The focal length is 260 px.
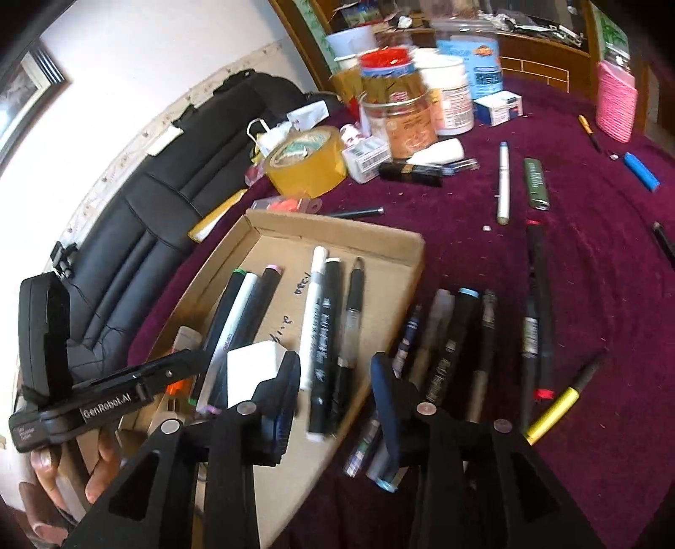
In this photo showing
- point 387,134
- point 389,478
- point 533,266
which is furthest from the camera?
point 387,134

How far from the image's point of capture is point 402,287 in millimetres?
200

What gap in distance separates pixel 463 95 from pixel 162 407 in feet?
1.695

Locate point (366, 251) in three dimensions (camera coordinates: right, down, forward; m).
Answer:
(0.028, -0.034, 0.220)

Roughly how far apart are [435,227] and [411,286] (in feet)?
0.266

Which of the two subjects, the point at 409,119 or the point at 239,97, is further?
the point at 239,97

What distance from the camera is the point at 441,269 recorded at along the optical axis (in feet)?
0.648

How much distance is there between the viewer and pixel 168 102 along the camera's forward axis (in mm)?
842

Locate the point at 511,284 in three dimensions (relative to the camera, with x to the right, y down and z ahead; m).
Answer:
(0.138, -0.005, 0.167)

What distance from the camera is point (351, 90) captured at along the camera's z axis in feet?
0.867

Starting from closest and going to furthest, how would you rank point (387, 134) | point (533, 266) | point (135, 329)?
point (533, 266), point (387, 134), point (135, 329)

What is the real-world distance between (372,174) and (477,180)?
0.396ft

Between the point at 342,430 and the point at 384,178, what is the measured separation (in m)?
0.255

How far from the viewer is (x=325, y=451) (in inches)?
6.07

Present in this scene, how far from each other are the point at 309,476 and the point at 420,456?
0.126m

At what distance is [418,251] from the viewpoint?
0.170 m

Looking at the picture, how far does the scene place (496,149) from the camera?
9.44 inches

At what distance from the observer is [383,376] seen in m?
0.099

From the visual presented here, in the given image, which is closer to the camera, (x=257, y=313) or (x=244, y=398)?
(x=244, y=398)

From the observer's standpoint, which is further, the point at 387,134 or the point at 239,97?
the point at 239,97

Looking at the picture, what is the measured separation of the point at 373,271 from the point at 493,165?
0.196 m

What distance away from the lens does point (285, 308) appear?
229 mm

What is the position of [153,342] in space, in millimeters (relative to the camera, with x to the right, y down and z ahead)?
(-247, 71, 288)
